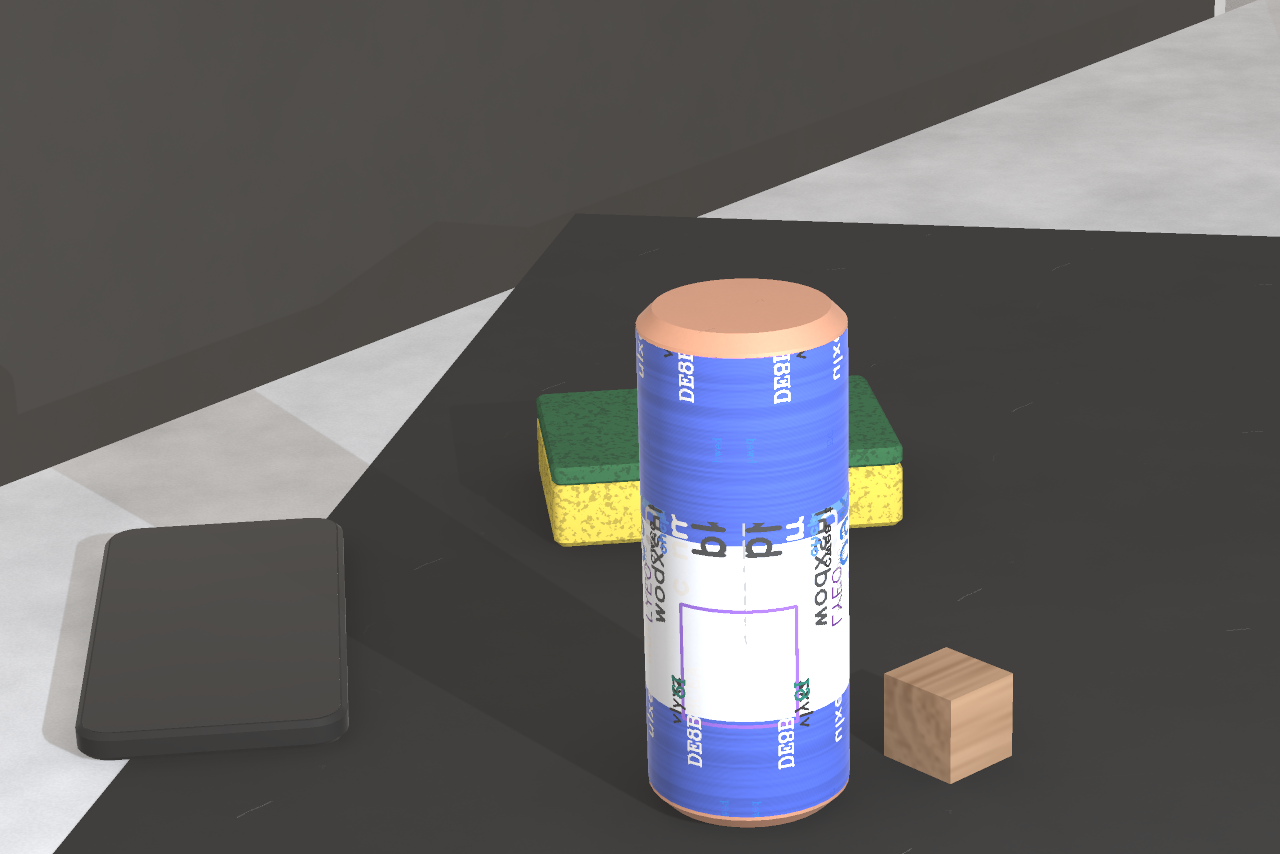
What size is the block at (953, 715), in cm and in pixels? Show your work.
Real size ≈ 3.4 cm
Opposite edges: (884, 715), (1012, 715)
Size in the image = 1012 - 884 = 128 px
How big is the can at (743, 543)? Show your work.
Real size ≈ 14.0 cm
Opposite edges: (741, 278), (746, 826)
Size in the image = √((746 - 741)² + (826 - 278)²) = 548 px
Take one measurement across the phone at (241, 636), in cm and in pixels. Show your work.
Real size ≈ 7.4 cm
Opposite edges: (88, 646), (345, 630)
Size in the image = √((345 - 88)² + (646 - 630)²) = 257 px
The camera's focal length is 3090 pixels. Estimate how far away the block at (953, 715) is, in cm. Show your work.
Depth = focal length · real size / size in the image = 3090 · 3.4 / 128 = 82.1 cm
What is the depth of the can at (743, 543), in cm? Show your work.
Depth = focal length · real size / size in the image = 3090 · 14.0 / 548 = 78.9 cm
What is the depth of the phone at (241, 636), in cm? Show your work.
Depth = focal length · real size / size in the image = 3090 · 7.4 / 257 = 89.0 cm
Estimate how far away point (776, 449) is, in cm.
75.6
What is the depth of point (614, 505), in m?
0.97
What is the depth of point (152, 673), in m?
0.88
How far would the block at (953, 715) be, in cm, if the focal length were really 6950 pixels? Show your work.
Depth = focal length · real size / size in the image = 6950 · 3.4 / 128 = 184.6 cm
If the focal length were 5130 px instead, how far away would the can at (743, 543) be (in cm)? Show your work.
Depth = focal length · real size / size in the image = 5130 · 14.0 / 548 = 131.1 cm
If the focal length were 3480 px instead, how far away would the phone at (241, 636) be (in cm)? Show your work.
Depth = focal length · real size / size in the image = 3480 · 7.4 / 257 = 100.2 cm
